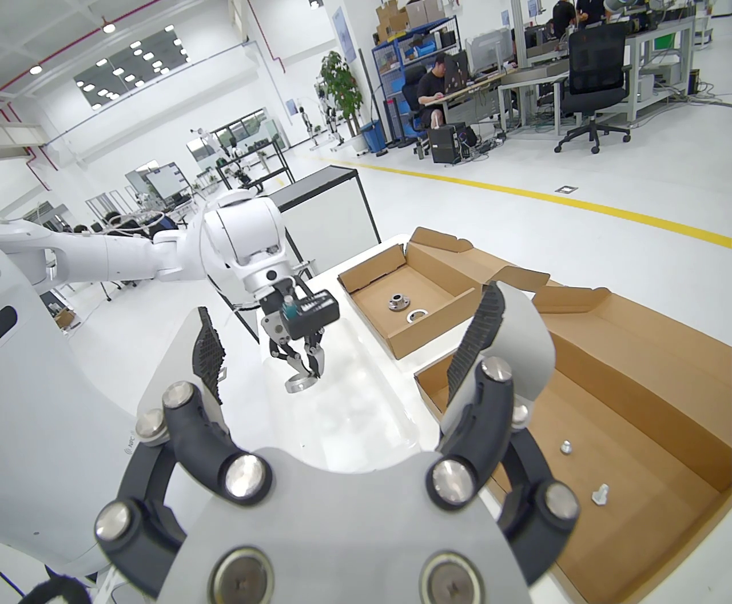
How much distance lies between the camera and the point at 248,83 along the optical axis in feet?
18.011

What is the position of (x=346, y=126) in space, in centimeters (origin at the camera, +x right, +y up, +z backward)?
(-13.7, 352.5, -572.5)

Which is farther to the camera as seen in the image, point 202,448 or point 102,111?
point 102,111

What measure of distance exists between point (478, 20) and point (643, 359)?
608.3 cm

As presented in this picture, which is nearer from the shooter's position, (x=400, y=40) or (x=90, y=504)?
(x=90, y=504)

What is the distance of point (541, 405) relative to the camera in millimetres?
395

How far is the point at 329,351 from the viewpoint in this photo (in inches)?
25.85

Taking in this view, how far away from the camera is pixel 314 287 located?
92.3 cm

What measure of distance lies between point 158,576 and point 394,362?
536mm

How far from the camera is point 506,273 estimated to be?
0.563 metres

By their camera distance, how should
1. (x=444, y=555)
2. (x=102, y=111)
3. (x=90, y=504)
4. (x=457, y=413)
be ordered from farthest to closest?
1. (x=102, y=111)
2. (x=90, y=504)
3. (x=457, y=413)
4. (x=444, y=555)

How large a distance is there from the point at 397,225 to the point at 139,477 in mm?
2824

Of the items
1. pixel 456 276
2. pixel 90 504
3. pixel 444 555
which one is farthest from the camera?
pixel 456 276

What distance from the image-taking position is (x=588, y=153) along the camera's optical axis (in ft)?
8.130

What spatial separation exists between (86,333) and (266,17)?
20.733 feet

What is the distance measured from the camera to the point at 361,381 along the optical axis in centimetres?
55.3

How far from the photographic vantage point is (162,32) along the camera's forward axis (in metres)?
4.743

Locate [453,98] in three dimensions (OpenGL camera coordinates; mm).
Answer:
(1351, 2603, -3530)

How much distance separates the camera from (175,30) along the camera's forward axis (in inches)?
189.12

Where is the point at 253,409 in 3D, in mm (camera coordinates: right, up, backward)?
(-557, -648, -1532)

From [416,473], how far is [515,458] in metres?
0.033

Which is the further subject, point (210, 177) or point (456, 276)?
point (210, 177)

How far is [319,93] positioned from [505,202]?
4.810 metres
